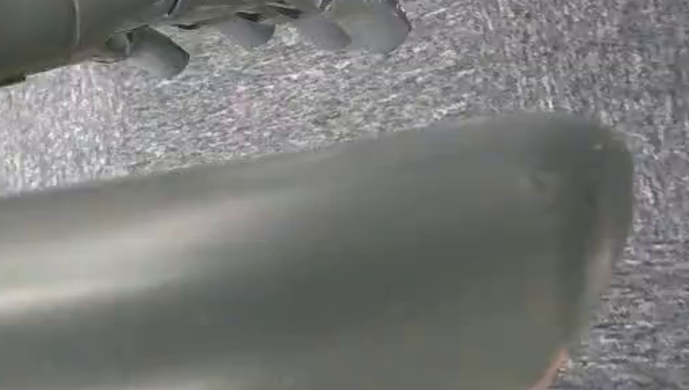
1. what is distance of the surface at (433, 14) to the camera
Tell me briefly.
Looking through the camera, the surface at (433, 14) is about 61.2 centimeters away.
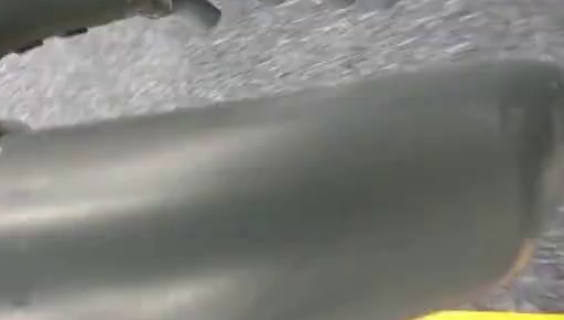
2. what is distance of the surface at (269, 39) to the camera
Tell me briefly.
Looking through the camera, the surface at (269, 39) is about 70.1 centimeters away.
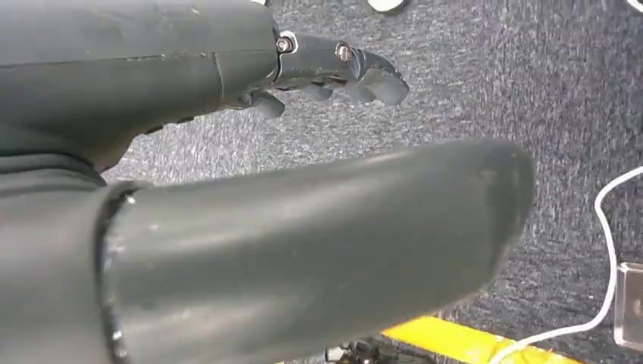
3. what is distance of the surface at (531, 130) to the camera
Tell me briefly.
Looking through the camera, the surface at (531, 130) is about 50.3 centimeters away.
